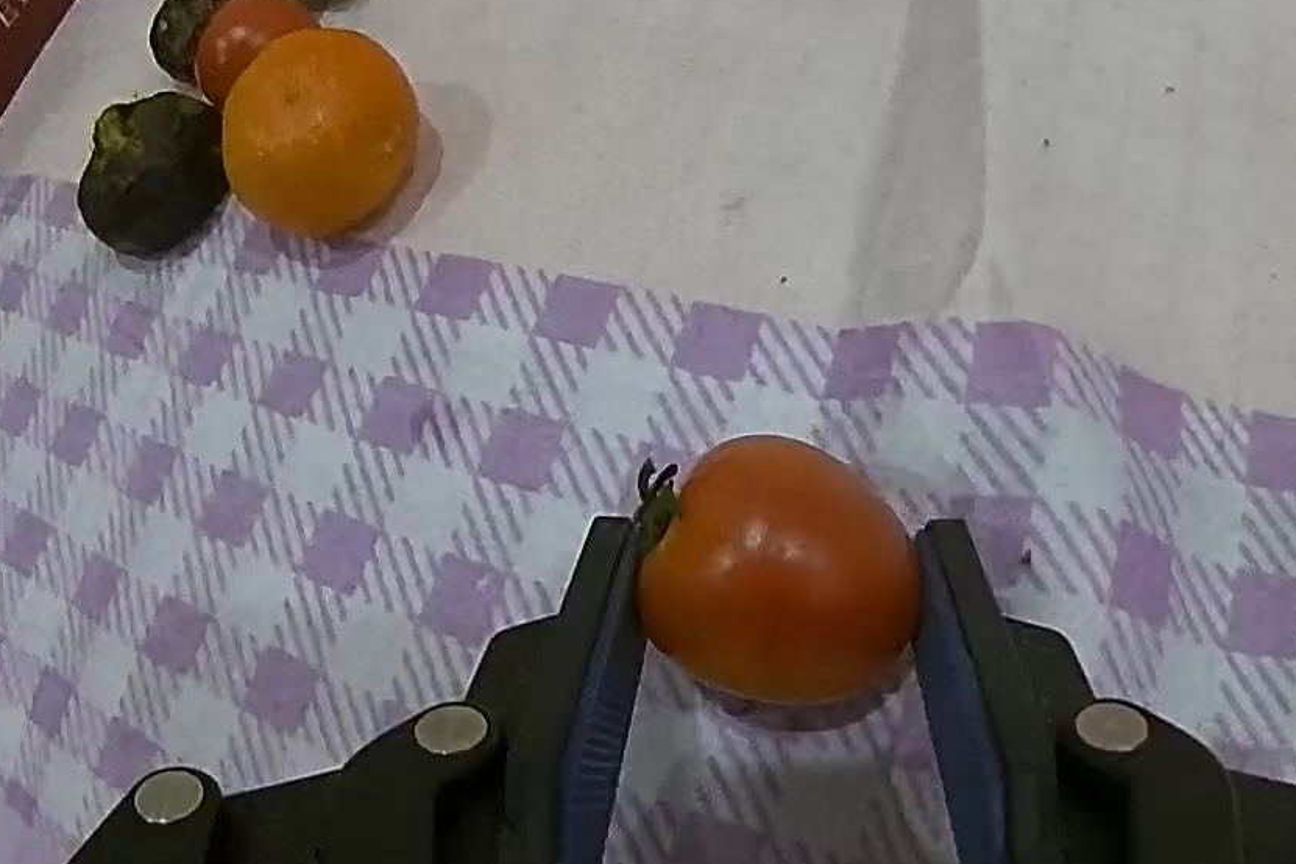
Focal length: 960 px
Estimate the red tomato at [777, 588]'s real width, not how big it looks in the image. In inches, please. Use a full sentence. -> A gripper closing on the red tomato at [777, 588] needs an opening of about 1.2 in.
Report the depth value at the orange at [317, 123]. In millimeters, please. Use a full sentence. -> The orange at [317, 123] sits 158 mm from the camera.
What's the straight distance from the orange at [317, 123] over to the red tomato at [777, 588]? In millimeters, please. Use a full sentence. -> From the orange at [317, 123] to the red tomato at [777, 588] it is 119 mm.
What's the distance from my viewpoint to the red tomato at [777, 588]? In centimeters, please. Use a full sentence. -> The depth of the red tomato at [777, 588] is 10.0 cm.
